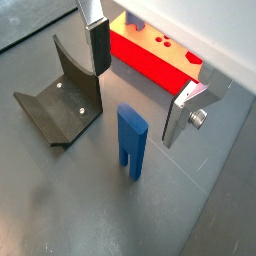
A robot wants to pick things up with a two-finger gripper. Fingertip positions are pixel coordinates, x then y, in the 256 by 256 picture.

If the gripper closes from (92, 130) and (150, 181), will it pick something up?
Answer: No

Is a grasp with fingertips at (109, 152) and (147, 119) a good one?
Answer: Yes

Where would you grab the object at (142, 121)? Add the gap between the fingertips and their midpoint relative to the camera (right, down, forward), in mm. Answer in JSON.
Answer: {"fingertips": [[104, 115], [160, 164]], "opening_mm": 87, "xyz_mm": [7, 10, 196]}

